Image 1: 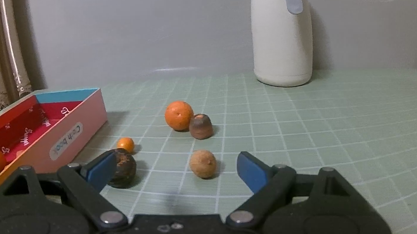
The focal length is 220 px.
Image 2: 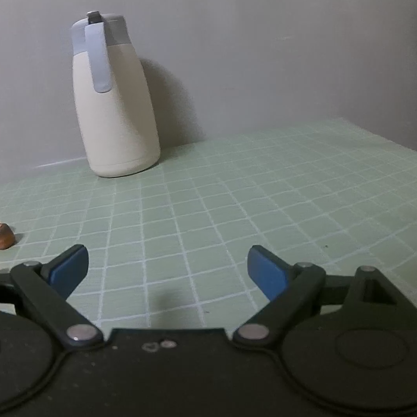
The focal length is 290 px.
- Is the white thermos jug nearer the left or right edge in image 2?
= left
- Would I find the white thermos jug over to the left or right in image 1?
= right
